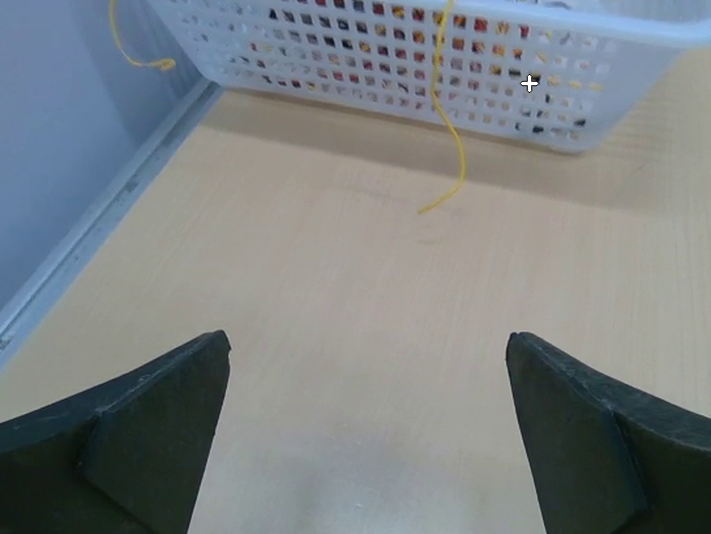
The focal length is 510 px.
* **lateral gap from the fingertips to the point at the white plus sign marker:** 0.082 meters to the right
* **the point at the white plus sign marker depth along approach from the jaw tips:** 0.175 meters
